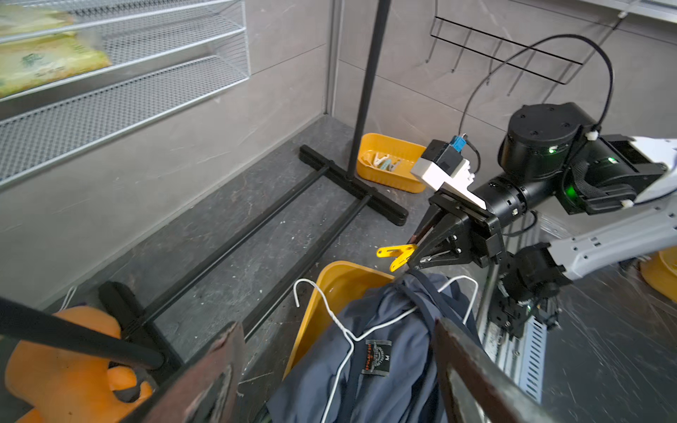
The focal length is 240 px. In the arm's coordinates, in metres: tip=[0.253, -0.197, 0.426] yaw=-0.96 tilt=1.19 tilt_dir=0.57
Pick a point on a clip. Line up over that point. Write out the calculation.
Clip: pixel (397, 253)
Spot straight below the gripper: (318, 397)
Offset right in the picture ≈ 0.093 m
Offset up in the picture ≈ 0.130 m
Picture right, in the arm's axes = (cos(yaw), sin(yaw)) = (cos(-0.96), sin(-0.96)) = (0.574, -0.819)
Picture up, in the arm's axes = (-sin(yaw), cos(yaw)) = (0.819, 0.574)
Move = offset right · picture right + offset up · picture up = 0.093 · (0.574, -0.819) + 0.130 · (0.819, 0.574) = (0.160, -0.002) m
Goal = tip + move = (0.253, -0.197) + (0.160, -0.002) = (0.413, -0.199) m
Distance to move = √(0.160² + (-0.002)²) = 0.160 m
Already lined up (within 0.02 m)? 0.160 ≥ 0.02, so no
